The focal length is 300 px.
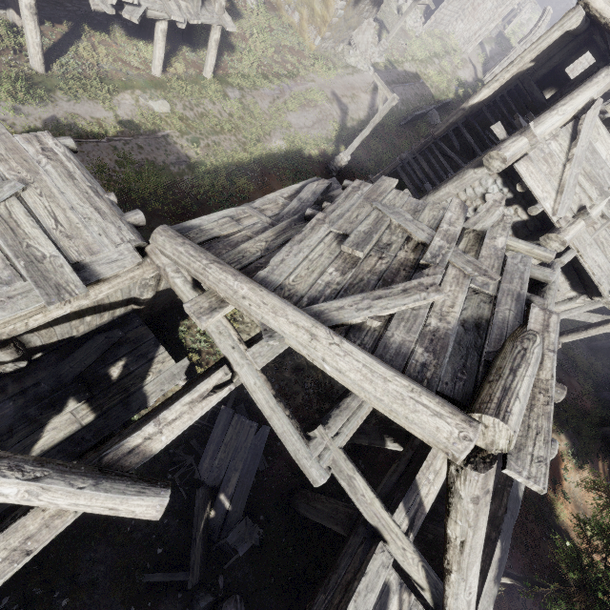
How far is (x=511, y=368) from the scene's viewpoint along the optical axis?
3.36m

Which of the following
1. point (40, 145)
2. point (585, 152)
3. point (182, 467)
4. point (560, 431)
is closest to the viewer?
point (40, 145)

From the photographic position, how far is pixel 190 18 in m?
11.8

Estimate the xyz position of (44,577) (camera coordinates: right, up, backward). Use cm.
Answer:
(-521, -544, -610)

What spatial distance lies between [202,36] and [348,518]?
2105 cm

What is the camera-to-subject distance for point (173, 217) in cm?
1123

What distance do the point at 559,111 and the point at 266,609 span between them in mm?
14325

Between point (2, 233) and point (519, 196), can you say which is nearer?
point (2, 233)

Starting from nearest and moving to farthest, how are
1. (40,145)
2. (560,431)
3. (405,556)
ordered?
(40,145), (405,556), (560,431)

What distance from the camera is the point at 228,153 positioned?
13688 millimetres

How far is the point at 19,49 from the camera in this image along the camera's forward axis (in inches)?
418

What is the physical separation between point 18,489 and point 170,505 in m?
5.35

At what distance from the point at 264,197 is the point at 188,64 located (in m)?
13.2

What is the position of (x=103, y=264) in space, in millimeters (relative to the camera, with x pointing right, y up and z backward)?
(-2964, 596, -4484)

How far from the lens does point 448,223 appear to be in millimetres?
5582

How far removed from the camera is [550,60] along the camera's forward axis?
515 inches

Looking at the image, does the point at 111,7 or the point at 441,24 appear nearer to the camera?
the point at 111,7

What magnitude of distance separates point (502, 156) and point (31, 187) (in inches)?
376

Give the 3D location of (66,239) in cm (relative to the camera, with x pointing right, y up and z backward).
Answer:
(-342, 93, -437)

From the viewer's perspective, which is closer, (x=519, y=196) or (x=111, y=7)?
(x=519, y=196)

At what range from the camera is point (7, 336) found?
4.13 m

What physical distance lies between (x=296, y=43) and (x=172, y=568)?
2652cm

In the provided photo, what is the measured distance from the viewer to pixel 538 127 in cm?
770
